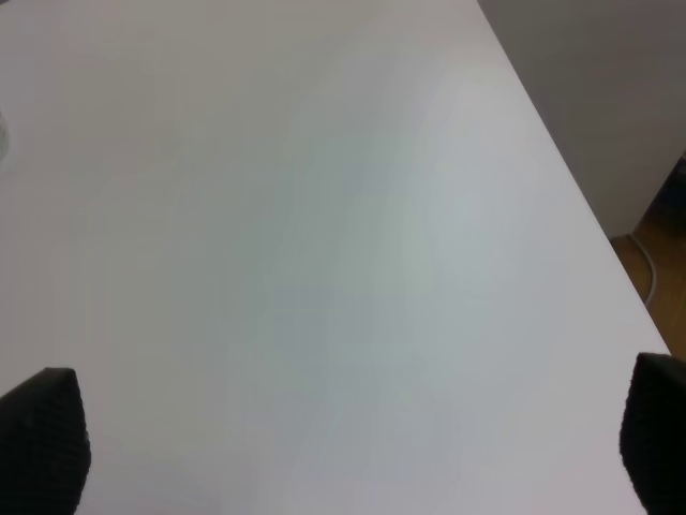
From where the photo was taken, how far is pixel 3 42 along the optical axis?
0.547 meters

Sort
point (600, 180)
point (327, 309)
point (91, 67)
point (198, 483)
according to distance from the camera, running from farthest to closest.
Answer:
1. point (600, 180)
2. point (91, 67)
3. point (327, 309)
4. point (198, 483)

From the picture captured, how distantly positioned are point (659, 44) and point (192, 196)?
0.701 meters

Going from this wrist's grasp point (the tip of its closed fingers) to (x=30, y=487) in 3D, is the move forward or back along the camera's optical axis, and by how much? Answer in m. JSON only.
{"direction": "back", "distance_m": 0.025}

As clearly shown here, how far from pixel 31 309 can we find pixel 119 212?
0.086 m

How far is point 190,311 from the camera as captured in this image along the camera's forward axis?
0.391 metres

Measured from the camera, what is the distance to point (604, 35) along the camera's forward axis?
83.1 centimetres

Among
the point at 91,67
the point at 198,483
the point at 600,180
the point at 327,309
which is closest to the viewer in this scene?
the point at 198,483

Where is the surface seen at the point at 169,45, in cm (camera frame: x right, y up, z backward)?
(-14.9, 17.9, -55.7)

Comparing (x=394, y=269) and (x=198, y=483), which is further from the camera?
(x=394, y=269)

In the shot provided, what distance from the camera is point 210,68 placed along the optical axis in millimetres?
541

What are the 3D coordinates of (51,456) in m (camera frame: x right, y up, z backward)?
(-0.045, -0.031, -0.101)

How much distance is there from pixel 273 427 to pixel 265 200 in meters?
0.167

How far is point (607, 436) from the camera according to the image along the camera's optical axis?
35.6 cm

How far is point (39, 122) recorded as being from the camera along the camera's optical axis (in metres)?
0.490

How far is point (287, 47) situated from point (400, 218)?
0.212 m

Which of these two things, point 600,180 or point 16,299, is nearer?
point 16,299

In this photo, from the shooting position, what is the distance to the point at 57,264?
40.9 centimetres

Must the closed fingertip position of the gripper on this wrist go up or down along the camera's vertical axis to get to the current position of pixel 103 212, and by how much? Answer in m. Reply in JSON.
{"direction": "up", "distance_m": 0.060}

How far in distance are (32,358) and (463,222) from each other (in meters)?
0.279

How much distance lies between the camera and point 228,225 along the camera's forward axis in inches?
17.16

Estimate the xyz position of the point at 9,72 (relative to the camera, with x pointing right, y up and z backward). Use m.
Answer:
(-0.267, 0.147, -0.523)

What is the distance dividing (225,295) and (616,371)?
235 millimetres

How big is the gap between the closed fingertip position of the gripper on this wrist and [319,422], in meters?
0.240

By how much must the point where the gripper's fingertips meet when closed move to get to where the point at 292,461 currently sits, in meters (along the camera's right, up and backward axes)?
(-0.030, -0.075, -0.218)

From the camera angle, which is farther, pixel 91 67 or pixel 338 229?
pixel 91 67

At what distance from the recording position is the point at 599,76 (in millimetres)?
894
